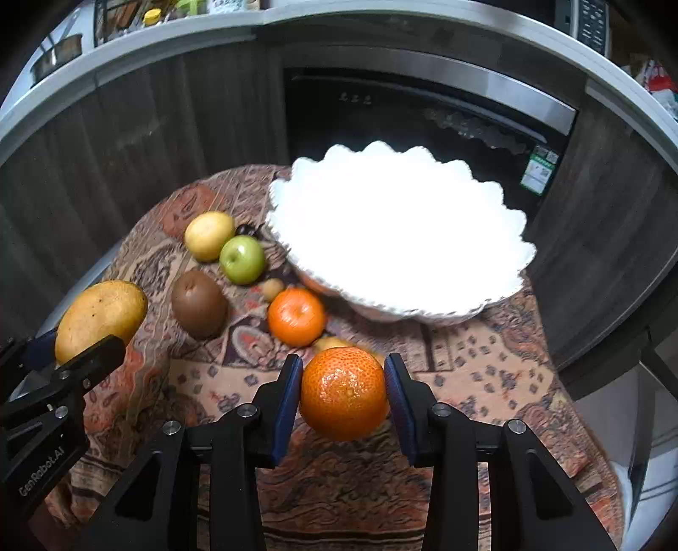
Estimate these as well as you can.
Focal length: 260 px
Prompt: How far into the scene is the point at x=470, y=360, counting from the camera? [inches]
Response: 8.3 inches or so.

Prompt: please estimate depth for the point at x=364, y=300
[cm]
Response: The camera is 17.0 centimeters from the point at x=364, y=300.

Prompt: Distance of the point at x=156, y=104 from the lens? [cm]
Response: Roughly 29.2 centimeters.

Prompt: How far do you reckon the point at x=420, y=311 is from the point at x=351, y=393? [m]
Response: ~0.094 meters

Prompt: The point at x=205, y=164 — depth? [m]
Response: The point at x=205, y=164 sits about 0.476 meters away.

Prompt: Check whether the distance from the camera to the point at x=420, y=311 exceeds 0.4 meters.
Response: no

